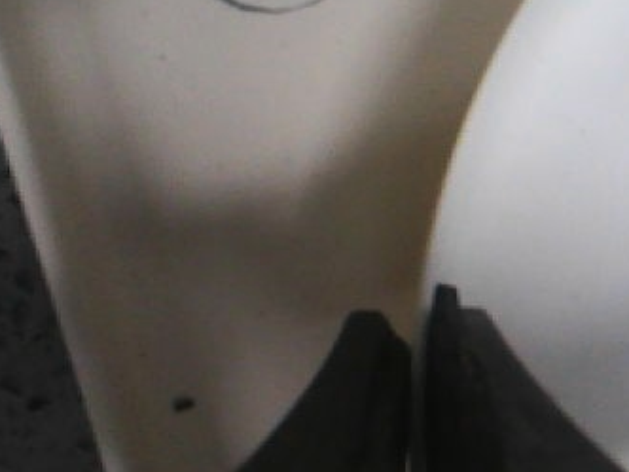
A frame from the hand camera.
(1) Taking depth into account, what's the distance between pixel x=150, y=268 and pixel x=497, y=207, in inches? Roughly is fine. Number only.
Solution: 2
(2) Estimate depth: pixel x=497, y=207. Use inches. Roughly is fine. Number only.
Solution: 6
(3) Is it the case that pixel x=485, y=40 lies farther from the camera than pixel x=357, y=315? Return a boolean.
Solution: true
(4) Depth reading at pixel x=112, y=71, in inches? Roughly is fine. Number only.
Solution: 5
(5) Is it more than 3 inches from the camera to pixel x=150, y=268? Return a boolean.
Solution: true
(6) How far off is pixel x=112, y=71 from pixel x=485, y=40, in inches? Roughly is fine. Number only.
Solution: 2
